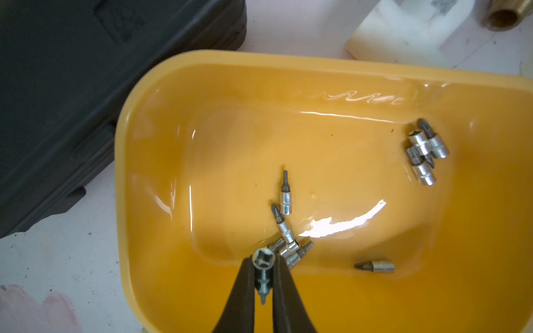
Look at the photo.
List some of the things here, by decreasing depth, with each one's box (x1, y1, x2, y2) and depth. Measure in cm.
1. yellow plastic bin: [115, 51, 533, 333], 16.0 cm
2. white plastic part: [346, 0, 474, 68], 11.3 cm

